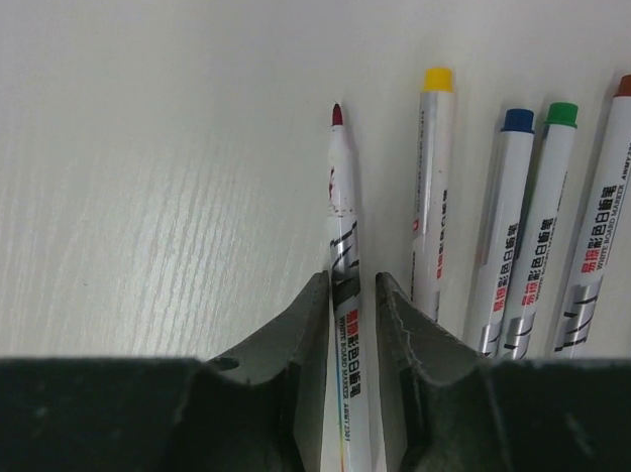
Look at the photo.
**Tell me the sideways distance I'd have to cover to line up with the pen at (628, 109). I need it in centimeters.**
right: 9.0

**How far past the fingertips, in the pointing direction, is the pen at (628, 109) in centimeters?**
3.8

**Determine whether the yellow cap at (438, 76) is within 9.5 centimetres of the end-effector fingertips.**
yes

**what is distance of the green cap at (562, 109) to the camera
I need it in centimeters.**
14.1

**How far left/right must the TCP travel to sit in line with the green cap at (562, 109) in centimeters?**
right: 6.9

